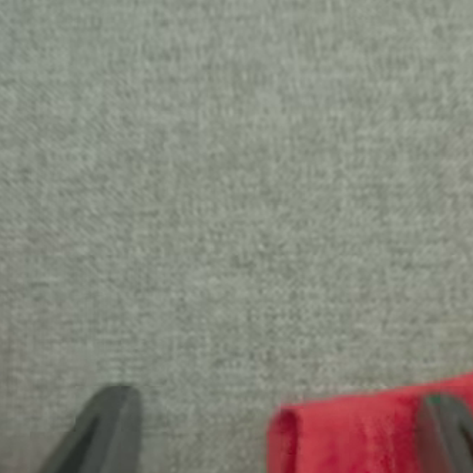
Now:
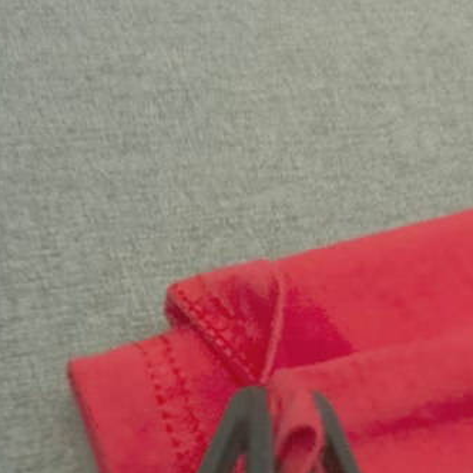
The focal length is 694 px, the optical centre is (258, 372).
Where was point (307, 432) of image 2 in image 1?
moved
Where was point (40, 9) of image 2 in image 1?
out of view
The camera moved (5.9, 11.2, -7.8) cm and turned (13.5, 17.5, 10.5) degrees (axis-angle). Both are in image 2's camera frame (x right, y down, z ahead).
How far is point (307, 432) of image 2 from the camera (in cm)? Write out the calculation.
Match in image 1: it moved, so can't triangulate
Depth ≈ 9.3 cm
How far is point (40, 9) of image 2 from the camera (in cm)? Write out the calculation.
Match in image 1: out of view, so can't triangulate
Depth ≈ 18.7 cm
